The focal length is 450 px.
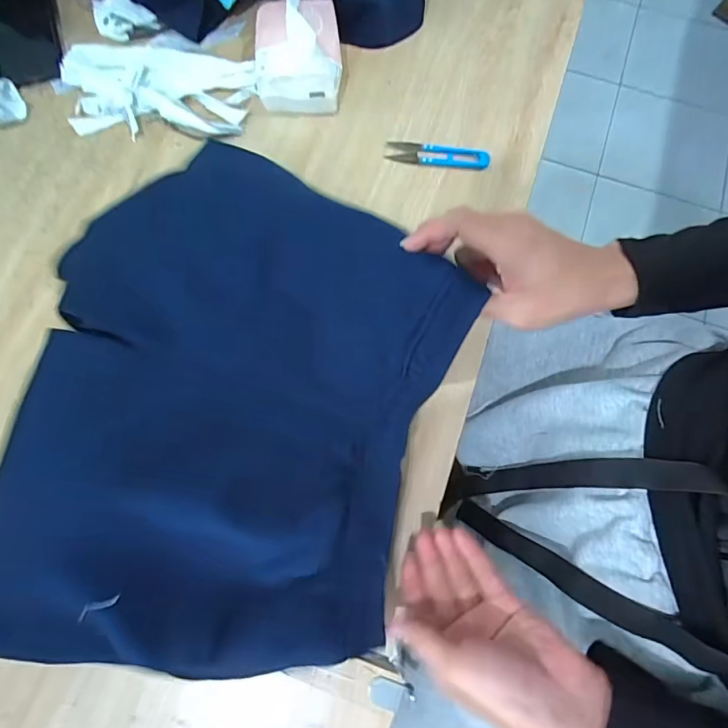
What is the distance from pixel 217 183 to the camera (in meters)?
0.460

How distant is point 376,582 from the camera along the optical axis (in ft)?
1.194

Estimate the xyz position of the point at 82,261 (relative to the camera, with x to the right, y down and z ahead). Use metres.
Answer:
(-0.285, -0.103, 0.457)

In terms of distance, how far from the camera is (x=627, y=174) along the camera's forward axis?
155.4 cm

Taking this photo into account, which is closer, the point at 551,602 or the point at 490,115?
the point at 551,602

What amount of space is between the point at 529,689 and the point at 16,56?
2.791ft

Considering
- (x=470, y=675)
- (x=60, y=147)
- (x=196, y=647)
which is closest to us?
(x=470, y=675)

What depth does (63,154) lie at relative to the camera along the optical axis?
540 millimetres

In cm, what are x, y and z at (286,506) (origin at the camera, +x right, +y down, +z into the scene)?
(-6.4, 11.7, 37.2)

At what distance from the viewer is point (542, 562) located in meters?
0.399

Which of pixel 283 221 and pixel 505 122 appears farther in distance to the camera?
pixel 505 122

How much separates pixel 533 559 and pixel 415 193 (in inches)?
15.87

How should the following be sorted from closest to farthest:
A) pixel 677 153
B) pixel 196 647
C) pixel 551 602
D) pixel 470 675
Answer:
pixel 470 675 → pixel 196 647 → pixel 551 602 → pixel 677 153

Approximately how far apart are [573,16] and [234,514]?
0.722 m

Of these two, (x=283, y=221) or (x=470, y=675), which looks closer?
(x=470, y=675)

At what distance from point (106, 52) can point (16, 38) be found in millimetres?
130

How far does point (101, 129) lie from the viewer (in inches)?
21.34

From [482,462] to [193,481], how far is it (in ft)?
1.008

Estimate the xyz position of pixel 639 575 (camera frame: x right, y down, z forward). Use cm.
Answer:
(20.6, 15.8, 33.9)

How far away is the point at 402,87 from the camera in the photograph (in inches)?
22.08

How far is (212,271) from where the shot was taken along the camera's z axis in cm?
42.5

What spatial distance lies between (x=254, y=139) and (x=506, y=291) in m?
0.368

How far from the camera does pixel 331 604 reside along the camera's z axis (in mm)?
361
